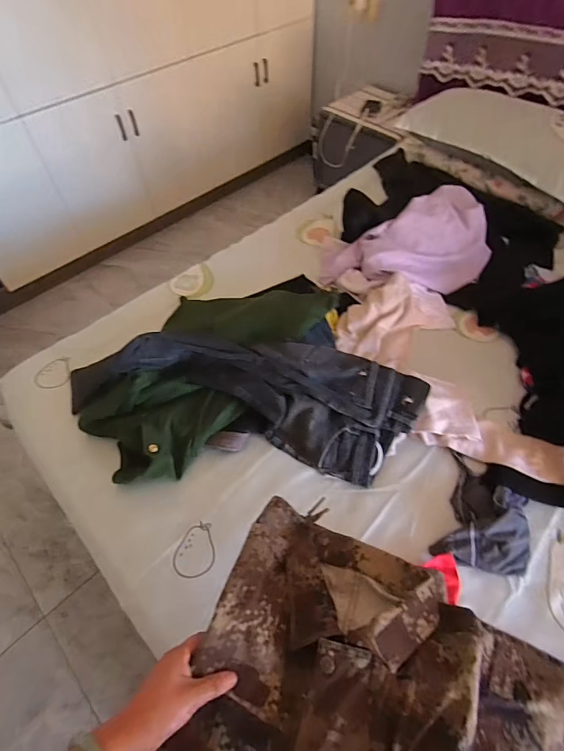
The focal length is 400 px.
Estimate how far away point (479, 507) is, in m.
0.780
